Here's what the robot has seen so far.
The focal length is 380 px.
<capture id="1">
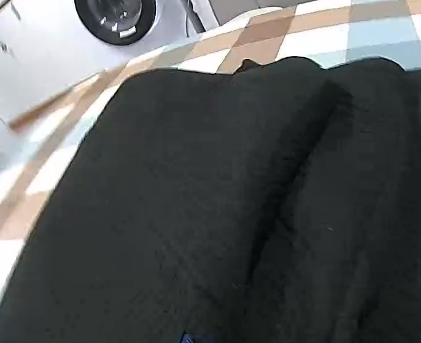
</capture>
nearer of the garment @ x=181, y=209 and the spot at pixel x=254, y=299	spot at pixel x=254, y=299
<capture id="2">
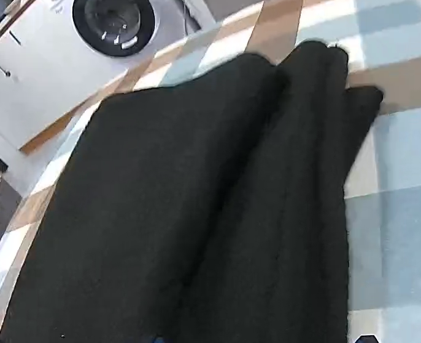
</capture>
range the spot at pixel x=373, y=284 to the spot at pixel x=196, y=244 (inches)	3.5
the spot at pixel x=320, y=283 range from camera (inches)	5.8
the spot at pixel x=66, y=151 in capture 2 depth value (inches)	21.8
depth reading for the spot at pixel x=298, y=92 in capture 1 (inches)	8.1
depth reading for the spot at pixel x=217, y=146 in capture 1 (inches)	8.1
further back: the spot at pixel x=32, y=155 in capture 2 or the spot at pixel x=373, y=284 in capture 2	spot at pixel x=32, y=155 in capture 2
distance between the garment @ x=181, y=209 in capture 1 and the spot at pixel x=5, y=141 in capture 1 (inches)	128.7
